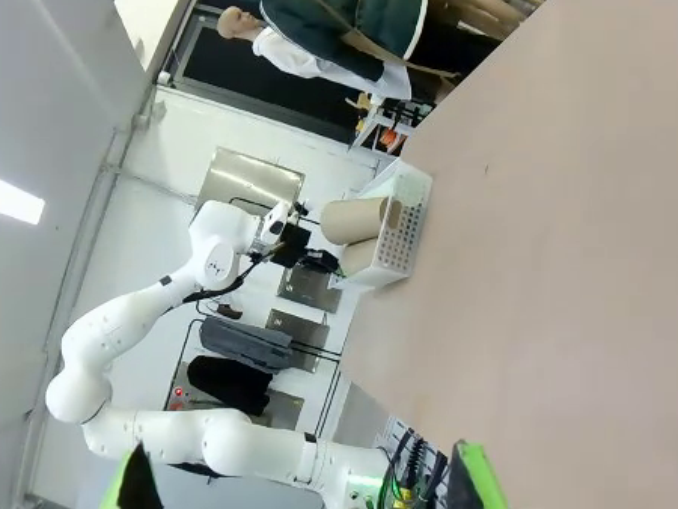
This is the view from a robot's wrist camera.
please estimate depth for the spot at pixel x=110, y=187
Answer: 407.7 centimetres.
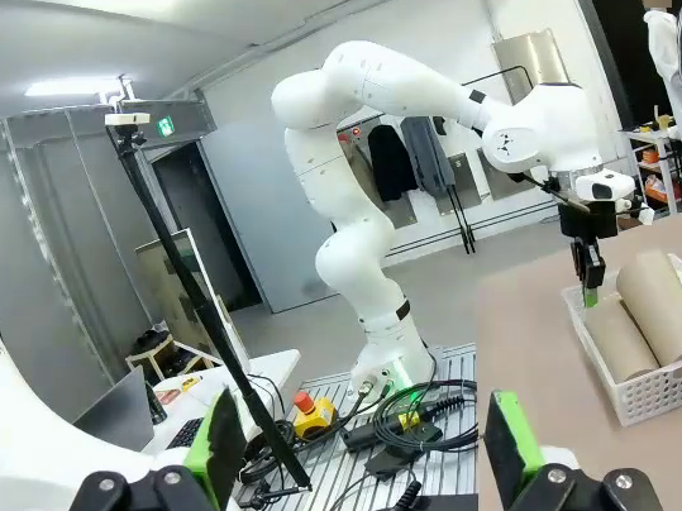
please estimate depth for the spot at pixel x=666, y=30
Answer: 150.2 centimetres.
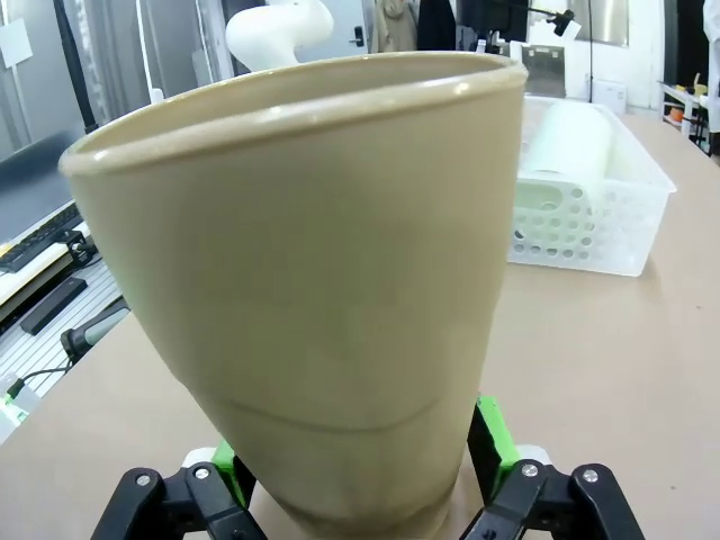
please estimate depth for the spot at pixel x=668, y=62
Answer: 242.1 centimetres.
